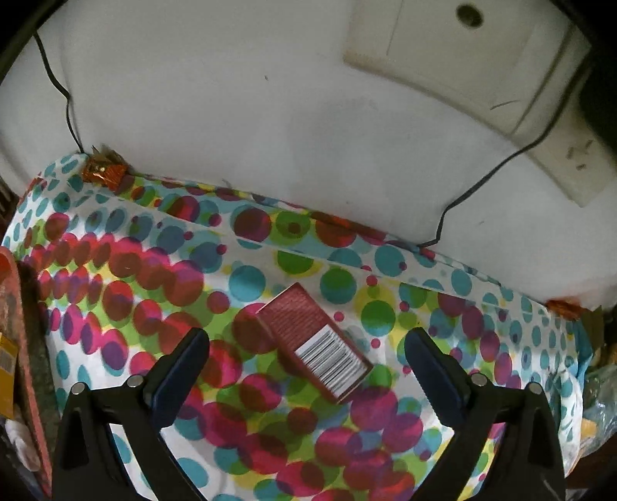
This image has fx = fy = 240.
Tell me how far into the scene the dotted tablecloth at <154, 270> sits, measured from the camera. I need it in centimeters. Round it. 15 cm
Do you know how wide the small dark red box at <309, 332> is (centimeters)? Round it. 3 cm
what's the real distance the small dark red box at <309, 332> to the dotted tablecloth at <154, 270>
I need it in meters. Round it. 0.12 m
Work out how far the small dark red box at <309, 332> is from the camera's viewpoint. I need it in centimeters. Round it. 11 cm
